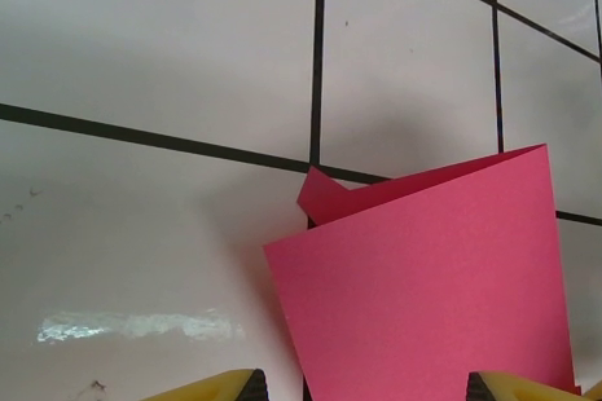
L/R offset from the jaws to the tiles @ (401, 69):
0.6 inches right
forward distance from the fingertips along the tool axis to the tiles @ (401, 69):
5.5 inches
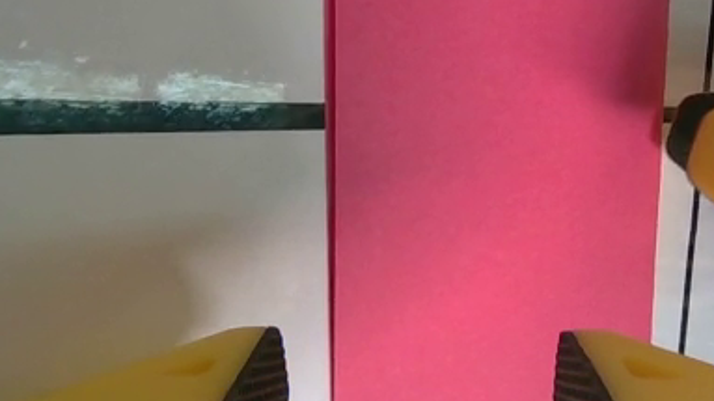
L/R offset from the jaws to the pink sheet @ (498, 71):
0.6 inches right
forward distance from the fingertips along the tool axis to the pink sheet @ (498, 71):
2.2 inches
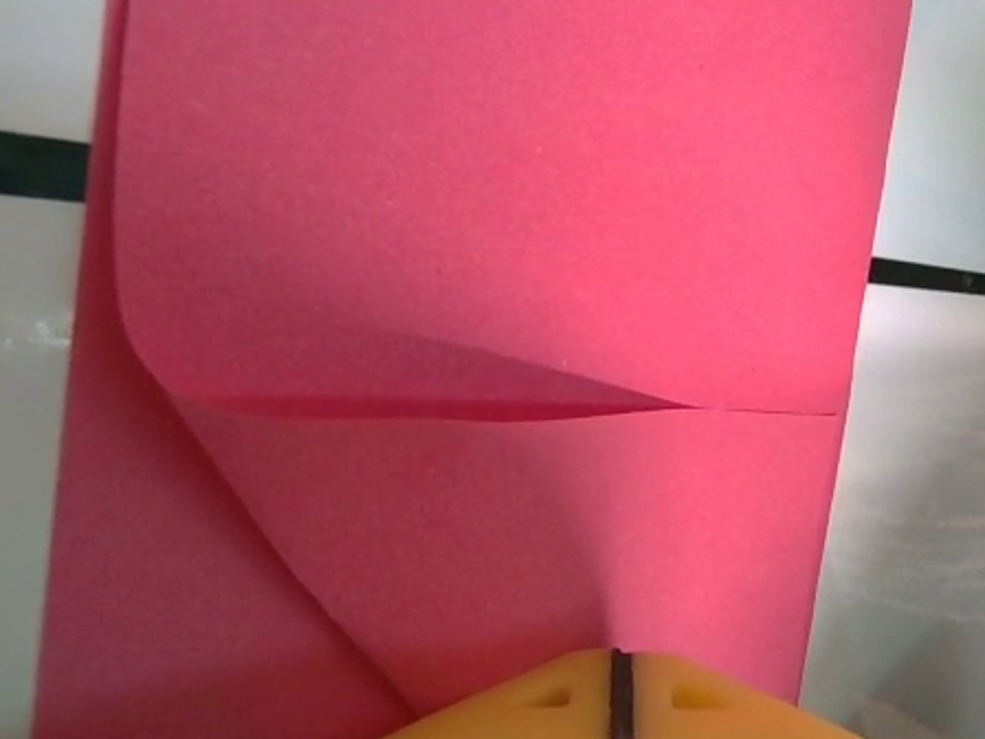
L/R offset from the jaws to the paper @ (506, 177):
0.4 inches left
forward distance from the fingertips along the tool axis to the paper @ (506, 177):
0.5 inches
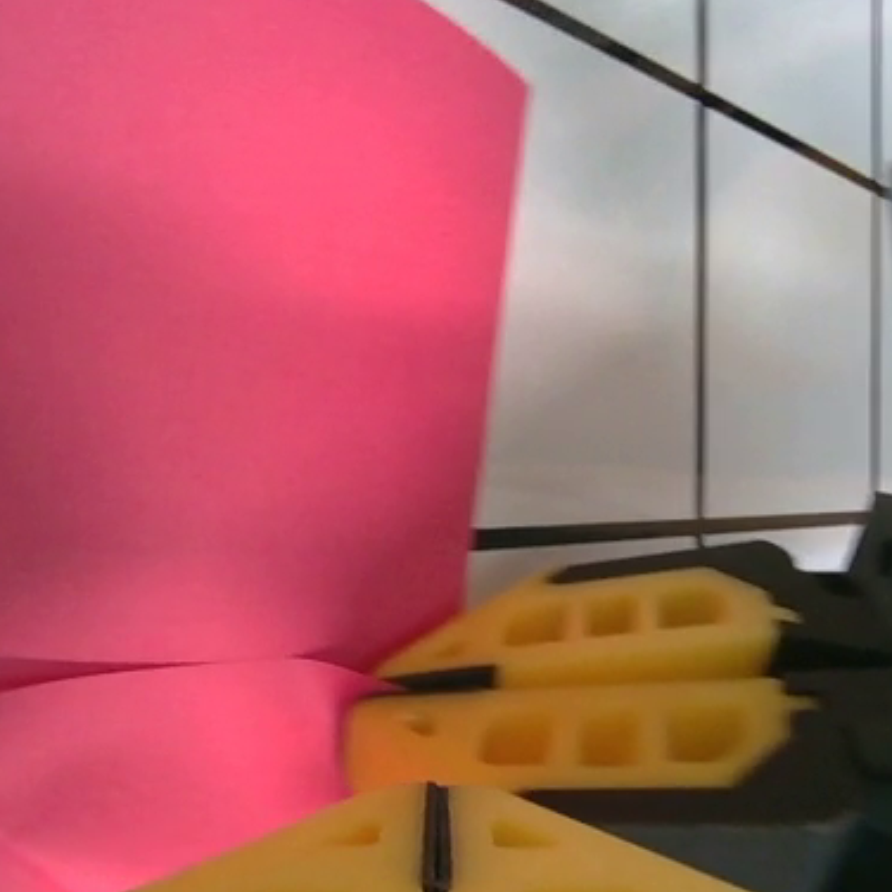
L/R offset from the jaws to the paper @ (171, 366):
1.4 inches left
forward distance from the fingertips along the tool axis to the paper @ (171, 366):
2.0 inches
